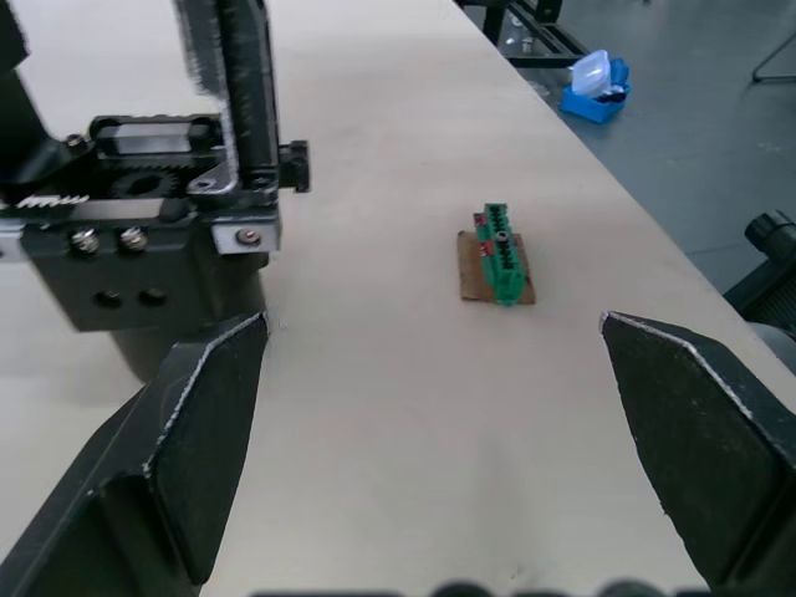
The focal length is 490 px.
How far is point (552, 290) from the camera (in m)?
0.192
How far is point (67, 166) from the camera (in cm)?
12.3
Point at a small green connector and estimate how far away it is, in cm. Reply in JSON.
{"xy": [501, 264], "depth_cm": 18.1}
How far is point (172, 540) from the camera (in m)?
0.061
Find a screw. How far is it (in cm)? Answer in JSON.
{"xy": [133, 241], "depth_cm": 10.7}
